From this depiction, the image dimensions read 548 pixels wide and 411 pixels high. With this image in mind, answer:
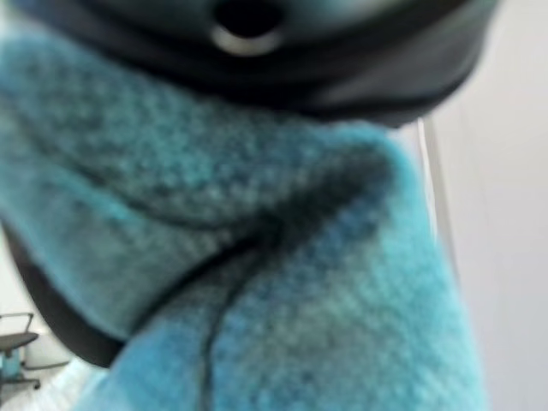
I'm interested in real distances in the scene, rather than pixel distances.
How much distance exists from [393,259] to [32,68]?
0.08 meters

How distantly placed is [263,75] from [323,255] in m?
0.04

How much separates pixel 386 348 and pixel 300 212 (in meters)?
0.03

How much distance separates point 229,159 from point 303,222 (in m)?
0.02

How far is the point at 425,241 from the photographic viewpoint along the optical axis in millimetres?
61

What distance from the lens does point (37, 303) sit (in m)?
0.06

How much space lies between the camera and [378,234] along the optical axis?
5.7 centimetres

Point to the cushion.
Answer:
(282,282)

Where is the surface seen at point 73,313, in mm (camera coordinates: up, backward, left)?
(-24, -63, 49)

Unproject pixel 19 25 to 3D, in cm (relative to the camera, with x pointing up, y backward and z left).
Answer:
(3.5, -4.6, 4.7)

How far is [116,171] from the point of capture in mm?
51

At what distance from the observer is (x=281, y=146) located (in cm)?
5.6

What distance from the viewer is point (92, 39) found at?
0.157 ft

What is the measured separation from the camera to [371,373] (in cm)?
5.2

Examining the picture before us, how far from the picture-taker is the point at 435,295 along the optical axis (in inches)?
2.37
